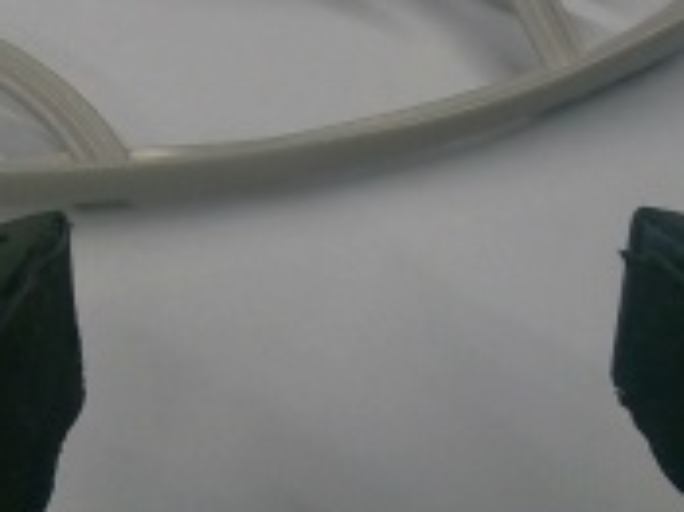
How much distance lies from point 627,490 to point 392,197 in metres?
0.07

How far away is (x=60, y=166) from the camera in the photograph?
0.16 meters

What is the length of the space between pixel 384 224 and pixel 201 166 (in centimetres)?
4.0

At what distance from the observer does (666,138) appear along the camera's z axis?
0.21 metres

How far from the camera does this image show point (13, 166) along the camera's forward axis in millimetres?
158

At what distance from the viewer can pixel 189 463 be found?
0.465 ft

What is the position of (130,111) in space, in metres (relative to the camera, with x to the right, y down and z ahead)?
(-0.046, -0.032, 0.181)

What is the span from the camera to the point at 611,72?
0.21 m

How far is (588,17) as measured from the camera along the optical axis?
227mm

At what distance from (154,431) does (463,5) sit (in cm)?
13.7

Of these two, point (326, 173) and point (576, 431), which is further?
point (326, 173)

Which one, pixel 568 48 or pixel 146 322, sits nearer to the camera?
pixel 146 322

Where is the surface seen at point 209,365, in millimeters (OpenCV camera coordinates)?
(-24, 19, 152)

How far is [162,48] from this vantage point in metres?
0.19

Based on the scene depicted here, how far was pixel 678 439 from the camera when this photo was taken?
92 mm

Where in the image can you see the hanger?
(232, 162)

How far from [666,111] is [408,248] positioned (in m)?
0.08

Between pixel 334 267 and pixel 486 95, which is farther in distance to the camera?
pixel 486 95
